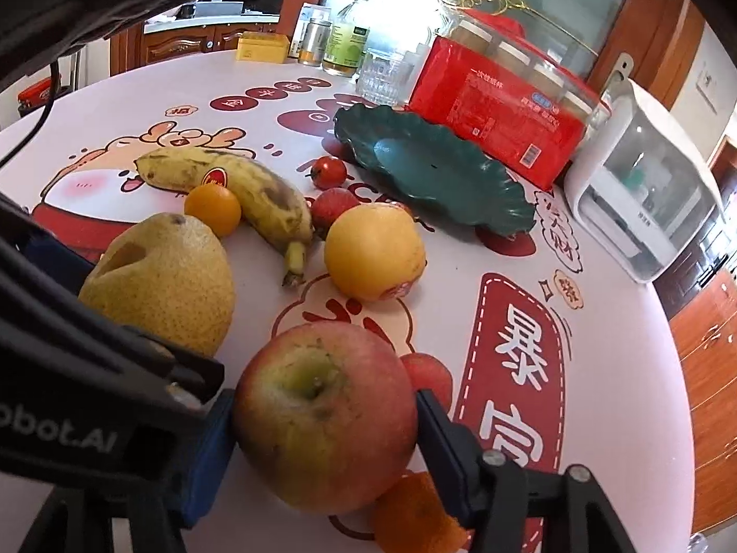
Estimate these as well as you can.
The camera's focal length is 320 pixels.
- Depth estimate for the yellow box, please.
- About 44.7 cm.
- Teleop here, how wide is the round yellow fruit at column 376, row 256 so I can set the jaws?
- About 5.1 cm.
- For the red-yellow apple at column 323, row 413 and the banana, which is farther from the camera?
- The banana.
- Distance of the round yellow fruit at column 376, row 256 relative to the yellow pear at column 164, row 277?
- About 9.5 cm.
